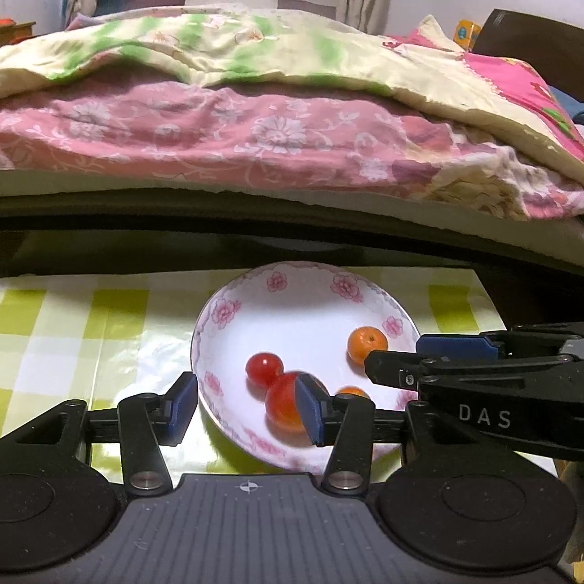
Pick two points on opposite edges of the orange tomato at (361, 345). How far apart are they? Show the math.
Actual size ~ 3.2 cm
Edge pixels: (348, 354), (382, 332)
Apparent size = sqrt((382 - 348)**2 + (354 - 332)**2) = 40 px
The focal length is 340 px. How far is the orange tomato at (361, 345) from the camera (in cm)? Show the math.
Depth = focal length * actual size / apparent size = 340 * 3.2 / 40 = 27.2 cm
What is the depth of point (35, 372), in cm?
23.9
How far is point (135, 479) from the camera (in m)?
0.061
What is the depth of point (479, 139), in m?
0.258
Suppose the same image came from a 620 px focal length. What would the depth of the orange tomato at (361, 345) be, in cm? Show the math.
Depth = focal length * actual size / apparent size = 620 * 3.2 / 40 = 49.6 cm
